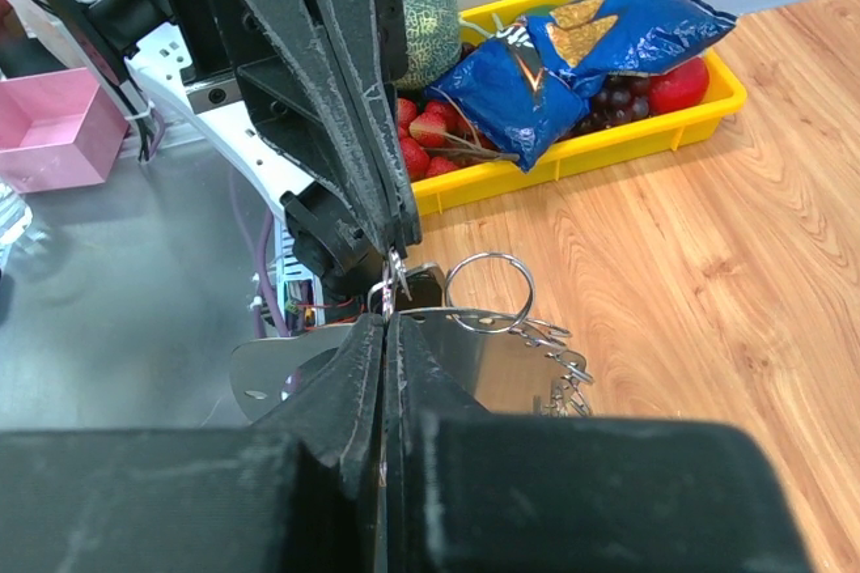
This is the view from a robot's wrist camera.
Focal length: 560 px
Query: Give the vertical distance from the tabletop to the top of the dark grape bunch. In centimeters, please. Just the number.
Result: 8.0
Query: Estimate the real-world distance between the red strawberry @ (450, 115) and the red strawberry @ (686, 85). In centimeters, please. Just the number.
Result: 23.0
